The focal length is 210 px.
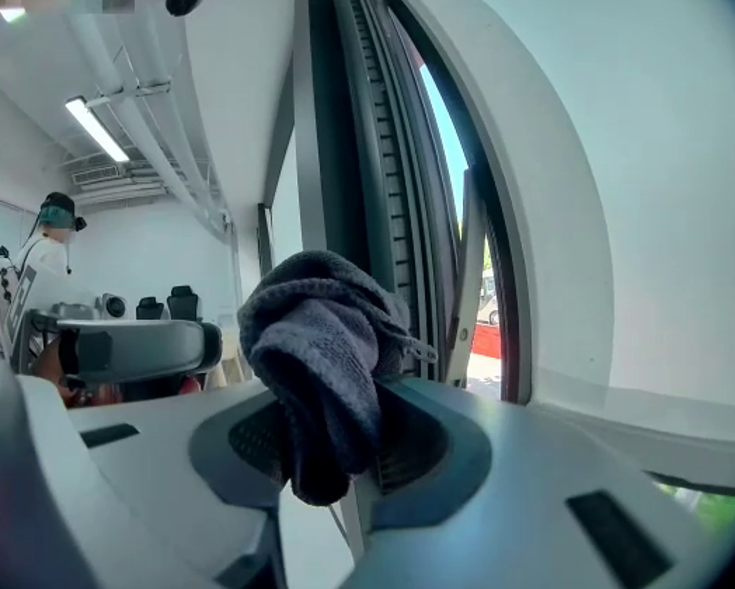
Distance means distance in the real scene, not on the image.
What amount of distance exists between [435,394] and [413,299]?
6.7cm

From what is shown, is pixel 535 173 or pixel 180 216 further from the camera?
pixel 180 216

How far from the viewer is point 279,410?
7.6cm

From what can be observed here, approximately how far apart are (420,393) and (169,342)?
0.113m

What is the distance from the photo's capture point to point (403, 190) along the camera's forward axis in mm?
125

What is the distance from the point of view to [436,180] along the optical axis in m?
0.197

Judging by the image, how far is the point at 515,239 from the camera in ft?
0.579

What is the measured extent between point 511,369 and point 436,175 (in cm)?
22.0

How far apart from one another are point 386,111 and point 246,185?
1.480 metres

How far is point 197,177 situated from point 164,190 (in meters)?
2.125

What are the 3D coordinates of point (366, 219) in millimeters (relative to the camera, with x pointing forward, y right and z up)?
(140, 0, 52)

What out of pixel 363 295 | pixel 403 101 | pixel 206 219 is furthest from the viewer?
pixel 206 219

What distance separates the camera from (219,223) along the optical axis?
8.610ft

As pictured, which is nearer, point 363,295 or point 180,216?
point 363,295

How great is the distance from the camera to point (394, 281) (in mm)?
131

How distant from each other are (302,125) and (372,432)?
23.5 centimetres

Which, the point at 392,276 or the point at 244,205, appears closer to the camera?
the point at 392,276

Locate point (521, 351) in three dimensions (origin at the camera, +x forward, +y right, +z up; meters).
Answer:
(0.193, 0.157, -0.061)

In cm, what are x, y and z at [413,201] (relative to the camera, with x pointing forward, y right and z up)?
(12.7, 3.0, 5.9)

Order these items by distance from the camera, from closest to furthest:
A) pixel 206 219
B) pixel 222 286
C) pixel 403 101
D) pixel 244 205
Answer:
1. pixel 403 101
2. pixel 244 205
3. pixel 206 219
4. pixel 222 286

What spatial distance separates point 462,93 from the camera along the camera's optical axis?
0.142 metres

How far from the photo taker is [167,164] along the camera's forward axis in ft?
3.059

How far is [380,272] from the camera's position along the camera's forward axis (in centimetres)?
13.7
